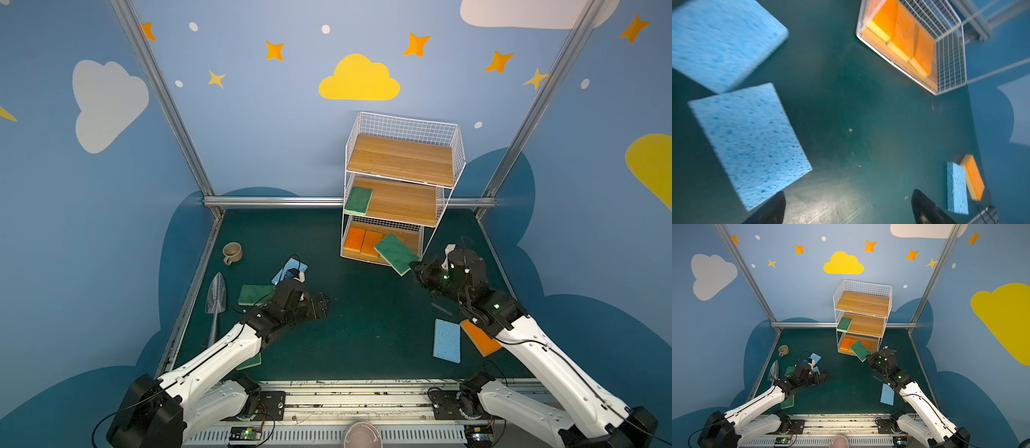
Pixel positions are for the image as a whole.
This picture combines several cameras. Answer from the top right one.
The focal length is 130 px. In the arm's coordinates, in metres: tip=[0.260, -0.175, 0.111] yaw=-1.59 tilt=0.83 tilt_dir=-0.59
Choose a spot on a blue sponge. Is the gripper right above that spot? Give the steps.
Blue sponge: at (749, 139)
Spot straight below the gripper: (813, 168)
Gap right in the picture ≈ -0.077 m
Gap up in the picture ≈ 0.038 m
Picture right, in the arm's axes = (cos(yaw), sin(yaw)) = (cos(-1.59), sin(-1.59)) = (-0.019, -1.000)
Picture up, in the arm's axes = (-sin(yaw), cos(yaw)) = (1.000, -0.019)
Move = gap right × picture right + gap up × picture up = -0.077 × (-0.019, -1.000) + 0.038 × (1.000, -0.019) = (0.039, 0.076) m
New position = tip + move = (0.260, -0.175) + (0.039, 0.076) = (0.299, -0.099) m
Distance to move = √(0.039² + 0.076²) = 0.085 m
Lined up (within 0.02 m)? 0.085 ≥ 0.02, so no
